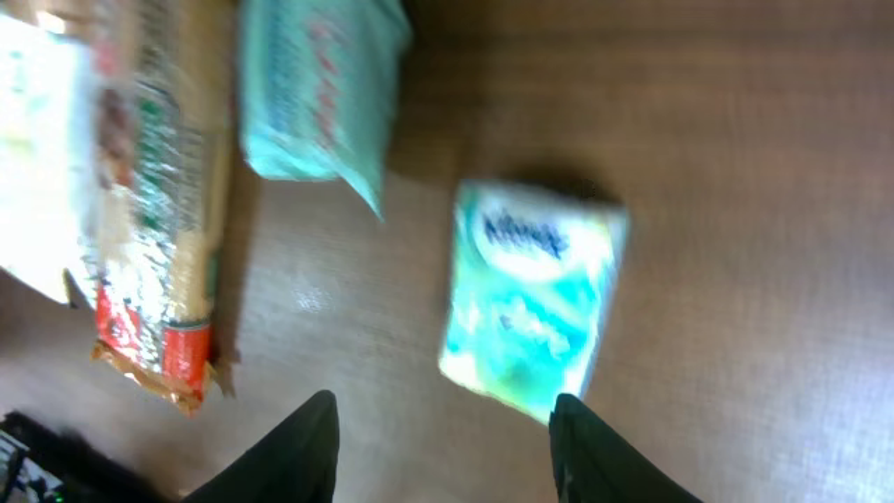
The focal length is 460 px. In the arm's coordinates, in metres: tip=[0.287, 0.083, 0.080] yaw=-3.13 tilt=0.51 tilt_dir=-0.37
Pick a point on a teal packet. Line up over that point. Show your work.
Teal packet: pixel (538, 246)
Spot straight below the gripper: (532, 313)
Gap right in the picture ≈ 0.001 m
Gap up in the picture ≈ 0.023 m
Picture right, in the arm's axes = (cos(yaw), sin(yaw)) = (cos(-3.13), sin(-3.13)) = (-1.000, -0.012)
Picture up, in the arm's axes = (-sin(yaw), cos(yaw)) = (0.012, -1.000)
Move = gap right × picture right + gap up × picture up = 0.001 × (-1.000, -0.012) + 0.023 × (0.012, -1.000) = (-0.001, -0.023) m
New position = tip + move = (0.287, 0.083) + (-0.001, -0.023) = (0.286, 0.060) m
Length of the move = √((-0.001)² + (-0.023)²) = 0.023 m
Already lined up (within 0.02 m)? 0.023 ≥ 0.02, so no
